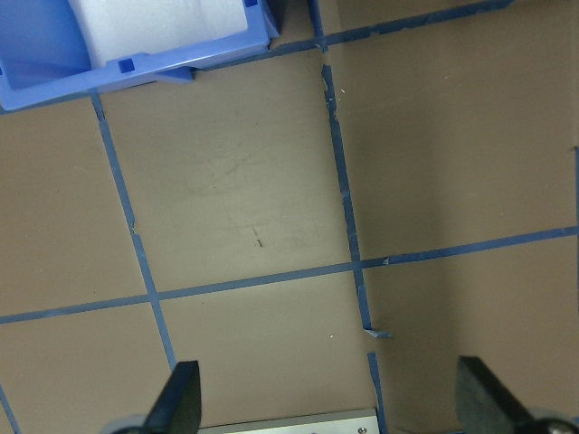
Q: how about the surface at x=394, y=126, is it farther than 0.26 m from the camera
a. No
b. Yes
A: b. Yes
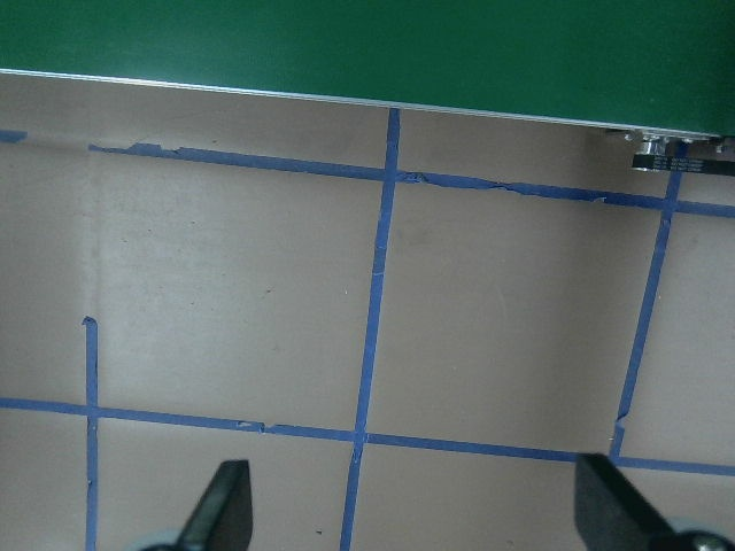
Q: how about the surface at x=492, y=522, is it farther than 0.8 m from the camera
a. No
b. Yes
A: a. No
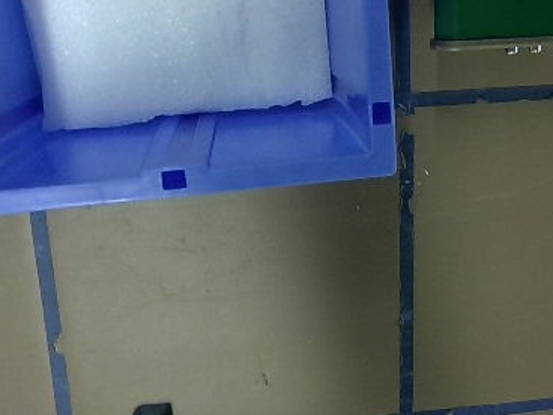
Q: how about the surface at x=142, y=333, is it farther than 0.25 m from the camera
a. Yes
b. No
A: a. Yes
